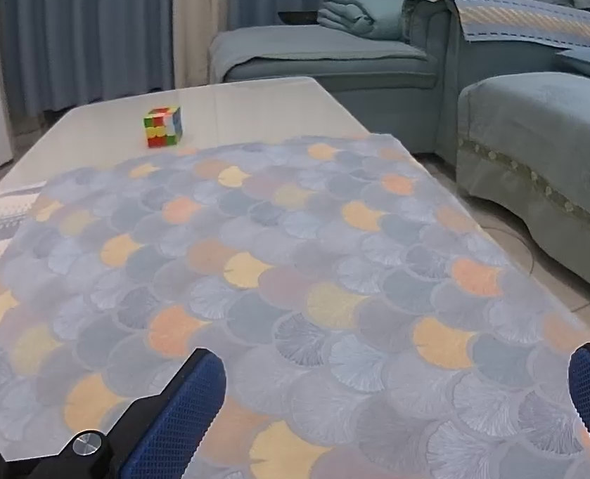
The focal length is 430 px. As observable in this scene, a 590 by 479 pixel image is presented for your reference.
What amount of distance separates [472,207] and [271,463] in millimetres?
1191

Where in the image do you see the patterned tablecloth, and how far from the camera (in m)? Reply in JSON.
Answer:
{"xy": [272, 300], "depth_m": 0.360}

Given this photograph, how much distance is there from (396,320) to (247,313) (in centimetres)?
12.0

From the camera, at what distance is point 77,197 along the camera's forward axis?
1.803 ft

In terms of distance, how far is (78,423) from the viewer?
0.258 meters

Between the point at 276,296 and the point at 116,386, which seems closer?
the point at 116,386

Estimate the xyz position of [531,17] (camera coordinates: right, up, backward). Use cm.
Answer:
(72.0, 72.7, -110.2)

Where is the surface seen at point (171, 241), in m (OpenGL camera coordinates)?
(-0.132, -0.003, -0.446)

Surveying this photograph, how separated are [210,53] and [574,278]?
1.677m

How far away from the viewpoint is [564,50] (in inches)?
44.45

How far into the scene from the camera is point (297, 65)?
1.233m

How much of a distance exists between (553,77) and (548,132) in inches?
11.43

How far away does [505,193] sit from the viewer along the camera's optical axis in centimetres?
110.5

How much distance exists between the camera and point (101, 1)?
1.801 metres

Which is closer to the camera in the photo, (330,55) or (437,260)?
(437,260)

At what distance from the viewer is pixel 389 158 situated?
0.599 meters

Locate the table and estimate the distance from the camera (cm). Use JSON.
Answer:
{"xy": [258, 104], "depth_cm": 91.5}

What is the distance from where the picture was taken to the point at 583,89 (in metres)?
0.904

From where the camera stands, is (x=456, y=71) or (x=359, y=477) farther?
(x=456, y=71)
